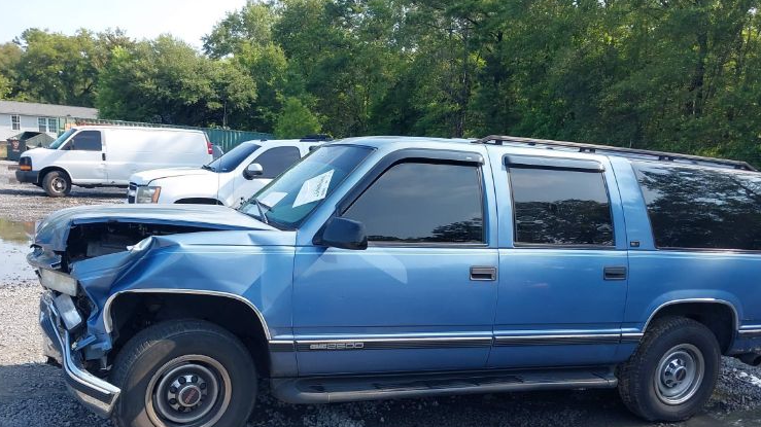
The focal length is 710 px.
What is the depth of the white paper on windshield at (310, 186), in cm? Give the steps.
Edges: (292, 207), (333, 170)
True size ~ 37.5 cm
Size in pixels = sqrt((333 - 292)**2 + (207 - 170)**2) = 55 px
Distance = focal length * true size / size in pixels = 710 * 37.5 / 55 = 484.1 cm
